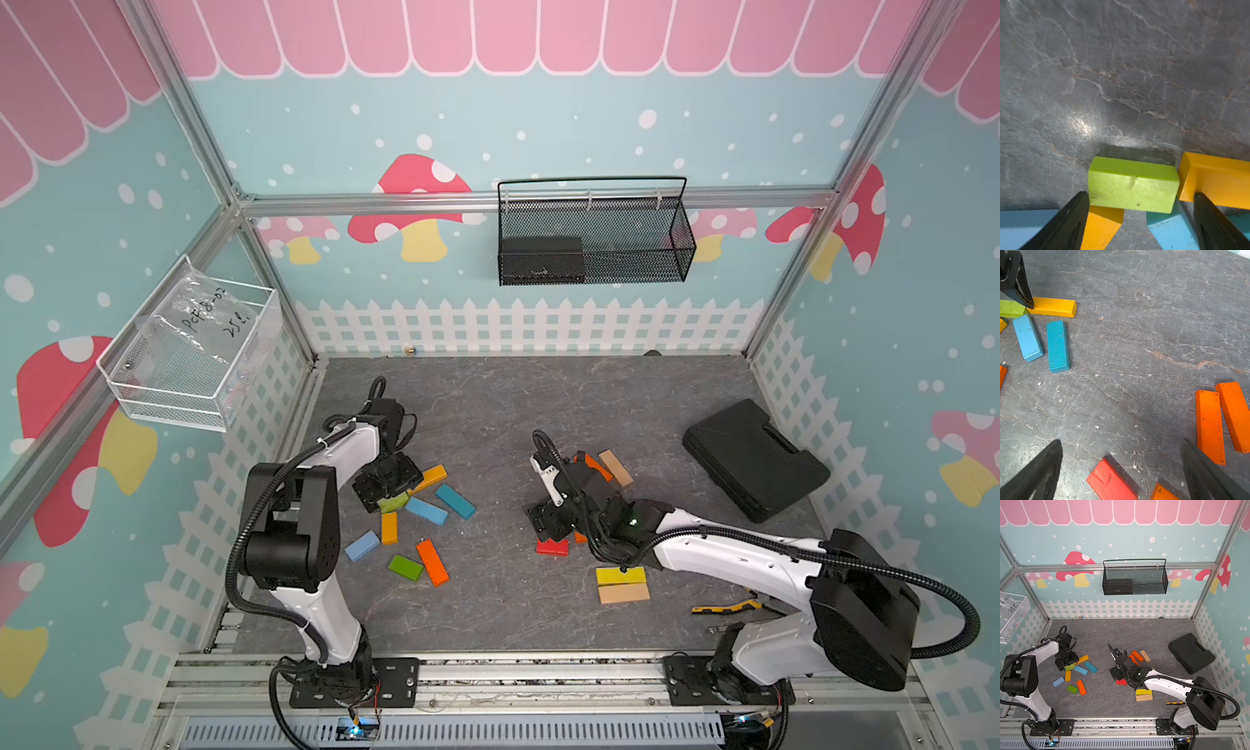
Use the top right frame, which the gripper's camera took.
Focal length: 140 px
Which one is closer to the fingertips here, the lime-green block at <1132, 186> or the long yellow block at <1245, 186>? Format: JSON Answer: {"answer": "lime-green block"}
